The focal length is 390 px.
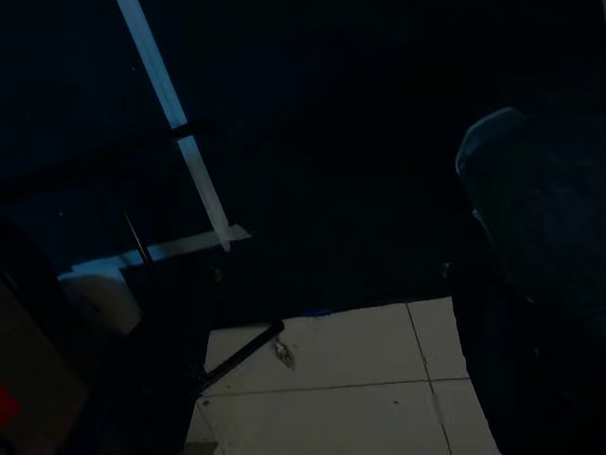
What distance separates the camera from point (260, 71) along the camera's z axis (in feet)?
1.806

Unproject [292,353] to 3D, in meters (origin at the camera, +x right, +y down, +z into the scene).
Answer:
(-0.033, 0.279, 0.847)

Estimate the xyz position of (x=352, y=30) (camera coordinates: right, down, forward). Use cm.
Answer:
(5.8, -25.1, 49.1)

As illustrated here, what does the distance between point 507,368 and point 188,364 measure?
67 millimetres

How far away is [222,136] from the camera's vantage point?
24.47 inches

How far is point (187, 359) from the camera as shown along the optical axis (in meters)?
0.083

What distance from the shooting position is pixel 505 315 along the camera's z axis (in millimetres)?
80

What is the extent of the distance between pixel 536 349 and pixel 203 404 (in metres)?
1.058

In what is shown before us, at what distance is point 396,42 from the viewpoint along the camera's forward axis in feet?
1.587

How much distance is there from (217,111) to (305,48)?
0.173m

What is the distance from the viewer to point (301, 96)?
21.66 inches

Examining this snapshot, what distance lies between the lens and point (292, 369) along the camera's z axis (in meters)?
0.867

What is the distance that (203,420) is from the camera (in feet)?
3.302

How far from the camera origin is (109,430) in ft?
0.194

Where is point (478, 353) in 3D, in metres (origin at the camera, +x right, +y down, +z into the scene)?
(0.039, 0.028, 0.086)
